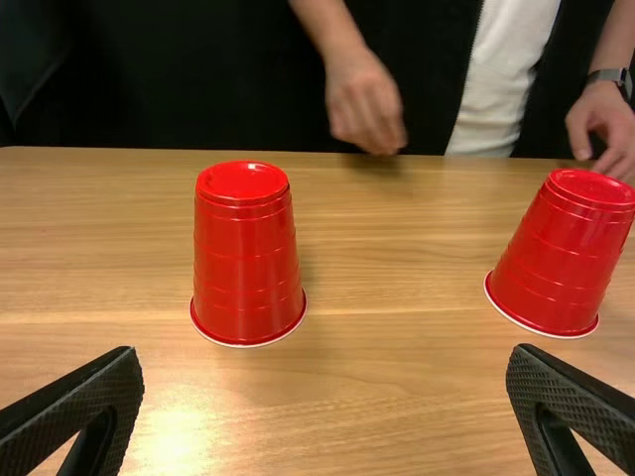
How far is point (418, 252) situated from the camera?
40.2 cm

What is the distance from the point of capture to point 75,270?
0.345 meters

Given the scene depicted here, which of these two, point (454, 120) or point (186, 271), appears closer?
point (186, 271)

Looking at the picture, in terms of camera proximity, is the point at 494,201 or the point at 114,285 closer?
the point at 114,285

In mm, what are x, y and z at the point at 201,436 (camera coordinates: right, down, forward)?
(-70, 118, 227)

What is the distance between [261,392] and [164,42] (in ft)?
1.768

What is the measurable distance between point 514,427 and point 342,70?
0.407 meters

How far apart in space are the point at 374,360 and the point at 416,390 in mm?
35

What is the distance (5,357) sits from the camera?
26.4 cm

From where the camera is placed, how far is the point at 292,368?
0.272 m

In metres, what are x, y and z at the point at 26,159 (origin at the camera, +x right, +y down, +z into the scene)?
(-0.409, -0.107, 0.533)

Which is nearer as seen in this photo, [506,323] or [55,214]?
[506,323]

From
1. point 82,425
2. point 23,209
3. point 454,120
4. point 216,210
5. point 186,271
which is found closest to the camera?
point 82,425

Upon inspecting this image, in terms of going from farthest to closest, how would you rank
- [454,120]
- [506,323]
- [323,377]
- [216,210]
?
[454,120] > [506,323] > [323,377] > [216,210]

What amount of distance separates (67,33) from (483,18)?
0.603 metres

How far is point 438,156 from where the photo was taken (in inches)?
25.17

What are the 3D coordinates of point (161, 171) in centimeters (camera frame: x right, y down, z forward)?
(-21.7, -8.9, 52.6)

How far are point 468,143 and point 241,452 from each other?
0.596 meters

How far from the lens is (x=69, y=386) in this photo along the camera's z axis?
0.067m

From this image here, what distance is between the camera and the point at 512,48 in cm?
57.8

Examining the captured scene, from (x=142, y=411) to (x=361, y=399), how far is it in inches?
5.45

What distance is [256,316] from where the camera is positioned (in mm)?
277

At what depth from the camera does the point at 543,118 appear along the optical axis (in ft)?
2.138
